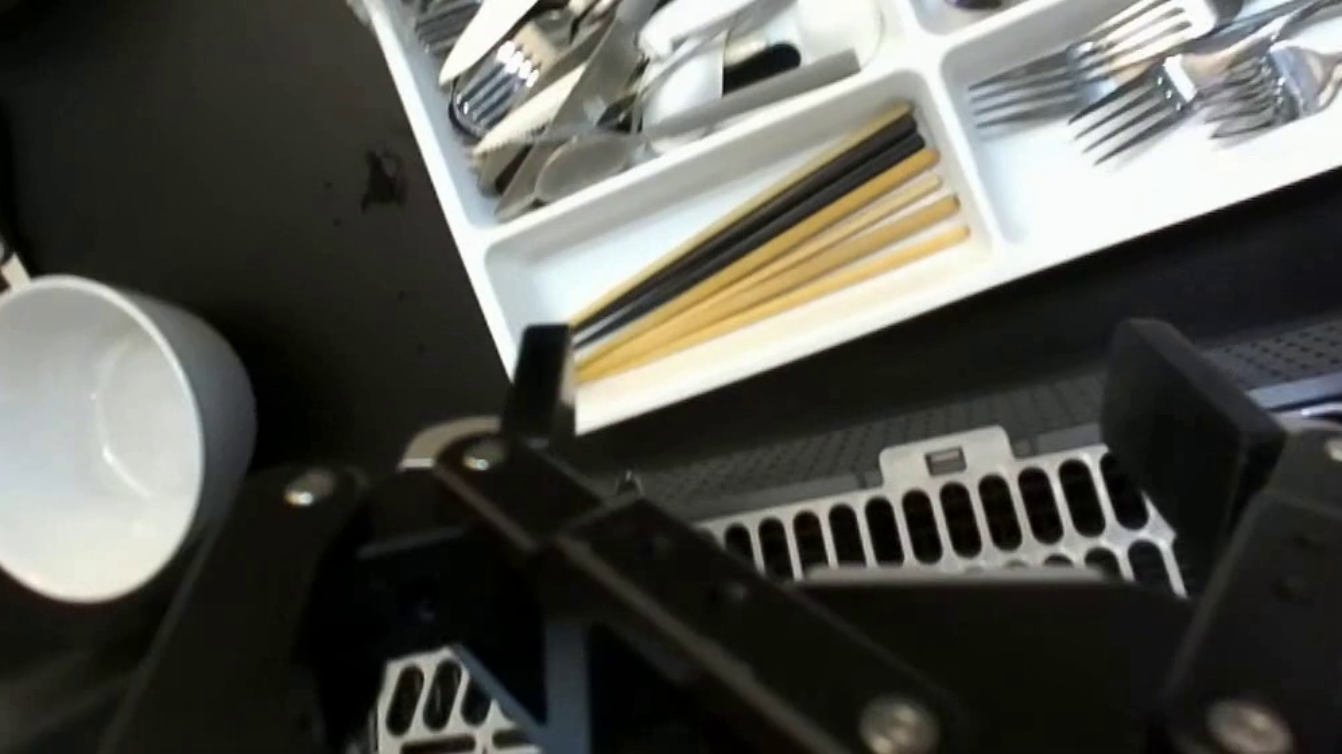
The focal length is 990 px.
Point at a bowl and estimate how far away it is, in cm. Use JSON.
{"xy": [78, 439], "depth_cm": 55.1}
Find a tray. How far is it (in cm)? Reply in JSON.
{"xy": [550, 284], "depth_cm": 48.7}
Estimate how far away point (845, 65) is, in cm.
42.3
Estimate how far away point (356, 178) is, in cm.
52.3
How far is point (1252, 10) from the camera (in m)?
0.397
